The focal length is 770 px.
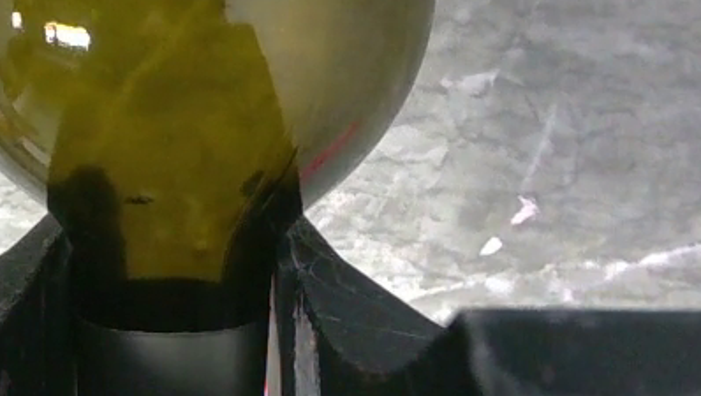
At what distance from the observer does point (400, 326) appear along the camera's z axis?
0.085 metres

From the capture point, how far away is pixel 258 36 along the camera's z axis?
8.5cm

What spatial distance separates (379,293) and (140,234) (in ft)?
0.100

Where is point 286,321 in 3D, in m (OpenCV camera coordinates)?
(-0.009, 0.017, 0.108)

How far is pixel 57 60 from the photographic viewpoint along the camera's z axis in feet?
0.275

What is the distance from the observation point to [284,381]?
11.0 centimetres

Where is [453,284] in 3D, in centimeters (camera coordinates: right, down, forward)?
(3.2, 2.8, 26.7)

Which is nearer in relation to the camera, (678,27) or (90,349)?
(90,349)

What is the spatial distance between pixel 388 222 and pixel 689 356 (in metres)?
0.228

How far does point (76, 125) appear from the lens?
8.7cm

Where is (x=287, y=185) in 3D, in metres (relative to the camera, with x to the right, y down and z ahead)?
(-0.008, -0.002, 0.100)

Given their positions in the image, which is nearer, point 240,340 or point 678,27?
point 240,340

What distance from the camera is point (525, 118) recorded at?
10.14 inches

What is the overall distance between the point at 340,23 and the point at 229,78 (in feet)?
0.048

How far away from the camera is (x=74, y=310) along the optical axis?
4.33 inches

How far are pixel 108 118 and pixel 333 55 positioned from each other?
0.028 m

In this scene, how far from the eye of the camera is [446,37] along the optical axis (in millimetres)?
256

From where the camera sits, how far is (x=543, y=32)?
0.253 metres

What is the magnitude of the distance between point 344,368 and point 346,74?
4.0 centimetres

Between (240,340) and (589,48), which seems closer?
(240,340)
